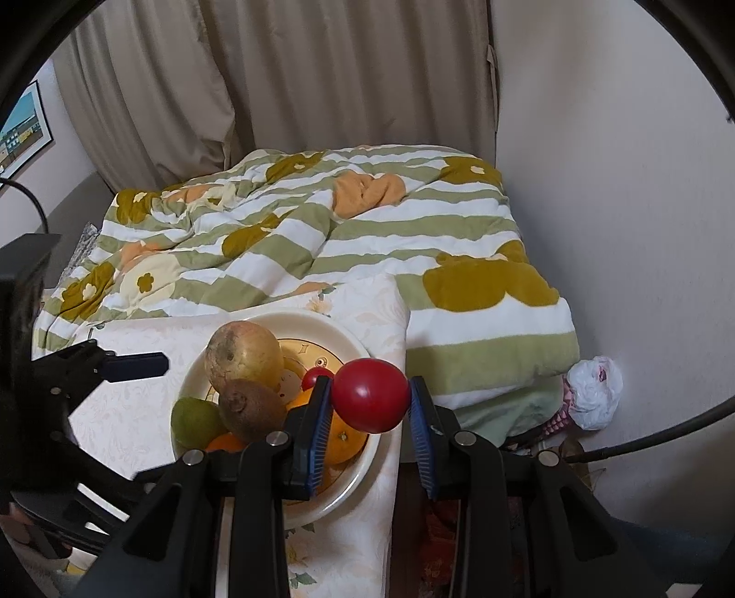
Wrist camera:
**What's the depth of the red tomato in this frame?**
about 0.100 m

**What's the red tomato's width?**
about 0.030 m

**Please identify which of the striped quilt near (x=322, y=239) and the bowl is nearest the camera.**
the bowl

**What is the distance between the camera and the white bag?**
about 0.433 m

